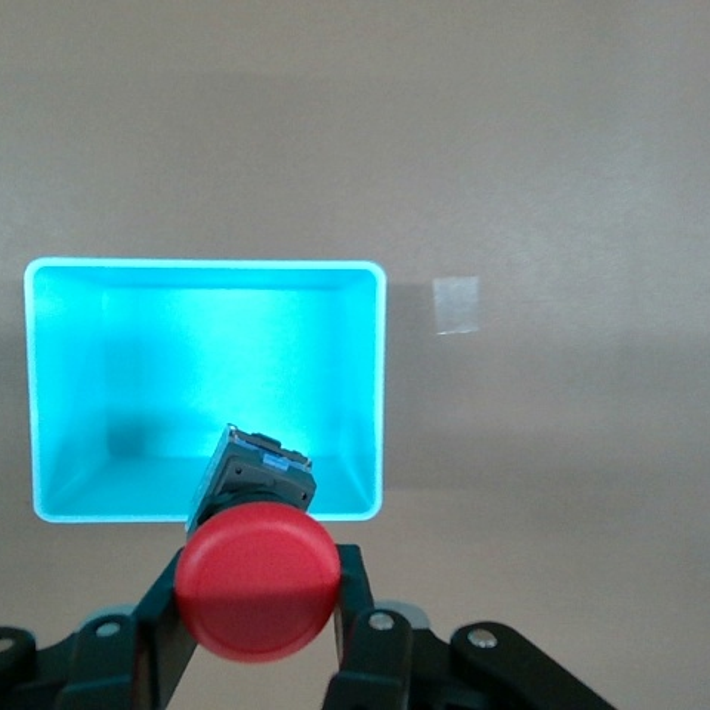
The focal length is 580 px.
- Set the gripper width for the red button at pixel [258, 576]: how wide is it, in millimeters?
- Approx. 38 millimeters
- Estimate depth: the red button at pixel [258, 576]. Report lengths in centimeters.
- Approx. 13.2 centimeters
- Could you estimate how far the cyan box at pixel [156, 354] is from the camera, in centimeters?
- Approx. 30.2 centimeters
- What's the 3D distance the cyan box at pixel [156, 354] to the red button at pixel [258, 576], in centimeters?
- Approx. 19.0 centimeters
